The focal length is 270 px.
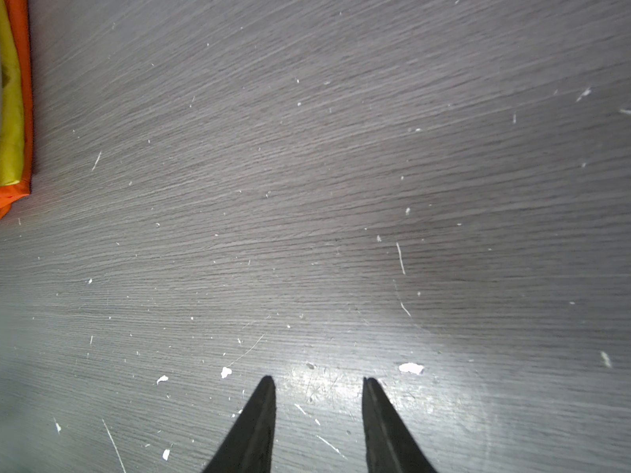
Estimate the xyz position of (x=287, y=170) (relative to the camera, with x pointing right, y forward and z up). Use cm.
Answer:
(-1.9, 17.8, 4.1)

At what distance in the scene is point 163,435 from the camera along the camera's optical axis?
0.232 m

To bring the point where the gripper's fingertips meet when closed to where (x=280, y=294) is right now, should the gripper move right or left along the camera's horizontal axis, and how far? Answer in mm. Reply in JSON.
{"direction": "left", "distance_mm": 24}

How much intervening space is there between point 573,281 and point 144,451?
0.341m

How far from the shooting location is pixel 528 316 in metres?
0.122

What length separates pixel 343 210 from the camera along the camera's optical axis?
161 millimetres

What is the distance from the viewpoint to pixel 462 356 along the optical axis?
0.133 m

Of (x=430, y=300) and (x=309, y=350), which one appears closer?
(x=430, y=300)

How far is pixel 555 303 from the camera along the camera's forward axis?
11.8cm

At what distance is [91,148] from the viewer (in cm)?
27.9

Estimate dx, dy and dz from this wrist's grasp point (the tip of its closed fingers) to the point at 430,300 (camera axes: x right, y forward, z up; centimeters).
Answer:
(6.1, 4.6, 1.9)

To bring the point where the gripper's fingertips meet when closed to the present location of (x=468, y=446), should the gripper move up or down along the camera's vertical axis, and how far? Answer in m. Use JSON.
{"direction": "down", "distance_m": 0.048}

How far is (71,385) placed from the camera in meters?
0.298

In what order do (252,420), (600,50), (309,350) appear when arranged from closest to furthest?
(252,420)
(600,50)
(309,350)

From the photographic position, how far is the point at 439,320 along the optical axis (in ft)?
0.453

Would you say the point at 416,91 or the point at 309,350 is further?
the point at 309,350

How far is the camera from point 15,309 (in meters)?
0.359

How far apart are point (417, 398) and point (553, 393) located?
0.061 m

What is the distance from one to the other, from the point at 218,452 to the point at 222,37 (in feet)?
0.787

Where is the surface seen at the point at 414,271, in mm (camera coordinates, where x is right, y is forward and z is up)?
(54, 143, -18)

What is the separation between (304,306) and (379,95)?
128mm

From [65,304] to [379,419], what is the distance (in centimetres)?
37.9

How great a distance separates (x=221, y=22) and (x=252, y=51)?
0.040m

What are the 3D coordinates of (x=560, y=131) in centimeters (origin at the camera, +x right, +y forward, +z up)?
(11.0, 11.7, 4.4)

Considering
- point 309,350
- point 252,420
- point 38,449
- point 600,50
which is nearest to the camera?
point 252,420

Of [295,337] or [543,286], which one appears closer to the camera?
[543,286]

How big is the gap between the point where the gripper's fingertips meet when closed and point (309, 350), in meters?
0.079
